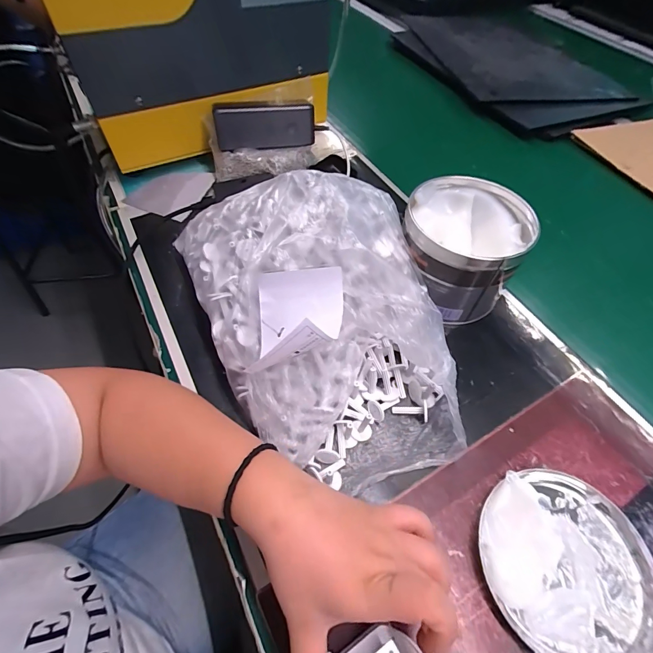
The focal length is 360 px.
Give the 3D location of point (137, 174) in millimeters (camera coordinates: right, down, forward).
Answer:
(-280, -225, 537)

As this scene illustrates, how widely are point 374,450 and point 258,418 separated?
10.6 centimetres

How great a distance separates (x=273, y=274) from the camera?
31.3 cm

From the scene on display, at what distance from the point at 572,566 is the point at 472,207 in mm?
343

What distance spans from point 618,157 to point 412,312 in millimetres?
620

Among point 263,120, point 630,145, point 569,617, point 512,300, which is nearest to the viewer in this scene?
point 569,617

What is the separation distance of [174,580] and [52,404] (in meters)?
0.27

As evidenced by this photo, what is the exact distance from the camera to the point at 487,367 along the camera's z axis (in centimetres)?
37.9

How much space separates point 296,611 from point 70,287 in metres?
1.36

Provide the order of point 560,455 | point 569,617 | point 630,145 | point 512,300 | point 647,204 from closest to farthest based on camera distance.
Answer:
point 569,617 → point 560,455 → point 512,300 → point 647,204 → point 630,145

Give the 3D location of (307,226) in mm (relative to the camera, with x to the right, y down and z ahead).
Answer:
(-18, -90, 329)

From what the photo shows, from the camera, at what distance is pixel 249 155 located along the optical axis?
0.48 m

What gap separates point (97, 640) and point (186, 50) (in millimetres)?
736

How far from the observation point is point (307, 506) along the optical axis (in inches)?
8.86

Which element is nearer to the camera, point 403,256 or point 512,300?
point 403,256

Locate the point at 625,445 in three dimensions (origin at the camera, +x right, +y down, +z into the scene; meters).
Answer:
(0.276, 0.110, 0.335)

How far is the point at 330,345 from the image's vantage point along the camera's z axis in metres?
0.32

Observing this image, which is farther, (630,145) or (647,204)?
(630,145)

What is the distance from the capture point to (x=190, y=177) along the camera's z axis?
529 mm

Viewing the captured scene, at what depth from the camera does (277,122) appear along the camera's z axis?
47.2 centimetres

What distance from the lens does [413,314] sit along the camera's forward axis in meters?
0.30

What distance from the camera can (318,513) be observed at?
0.22 meters
